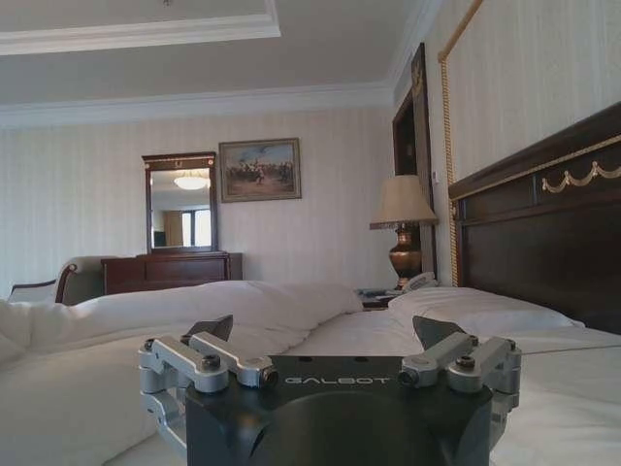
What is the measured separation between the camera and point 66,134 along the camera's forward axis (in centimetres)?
380.4

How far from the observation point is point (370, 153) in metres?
3.708

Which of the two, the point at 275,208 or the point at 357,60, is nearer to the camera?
the point at 357,60

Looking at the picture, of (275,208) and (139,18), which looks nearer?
(139,18)

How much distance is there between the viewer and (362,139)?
12.189ft

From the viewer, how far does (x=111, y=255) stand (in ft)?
12.305

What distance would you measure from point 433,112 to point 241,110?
2038 millimetres

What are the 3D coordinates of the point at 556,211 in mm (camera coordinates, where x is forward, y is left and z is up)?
(1121, -744, 73)

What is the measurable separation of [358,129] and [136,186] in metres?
2.271

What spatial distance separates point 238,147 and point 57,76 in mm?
1624

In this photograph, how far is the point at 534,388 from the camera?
1.735 feet

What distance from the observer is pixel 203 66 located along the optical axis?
10.480ft

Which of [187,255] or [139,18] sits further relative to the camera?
[187,255]

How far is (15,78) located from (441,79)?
3459 mm

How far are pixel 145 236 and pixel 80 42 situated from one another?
5.669 feet

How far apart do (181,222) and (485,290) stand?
290.3 cm

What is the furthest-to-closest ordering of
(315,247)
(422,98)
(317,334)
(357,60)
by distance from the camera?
1. (315,247)
2. (357,60)
3. (422,98)
4. (317,334)

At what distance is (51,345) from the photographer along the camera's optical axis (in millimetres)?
703

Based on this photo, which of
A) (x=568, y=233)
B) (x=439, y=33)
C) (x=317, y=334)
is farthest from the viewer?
(x=439, y=33)

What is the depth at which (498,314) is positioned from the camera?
108.8cm

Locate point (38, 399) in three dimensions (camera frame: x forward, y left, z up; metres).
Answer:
(0.487, 0.347, -0.212)

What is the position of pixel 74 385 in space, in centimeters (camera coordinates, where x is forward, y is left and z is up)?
(53.7, 33.1, -21.5)

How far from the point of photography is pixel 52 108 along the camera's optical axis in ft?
12.432
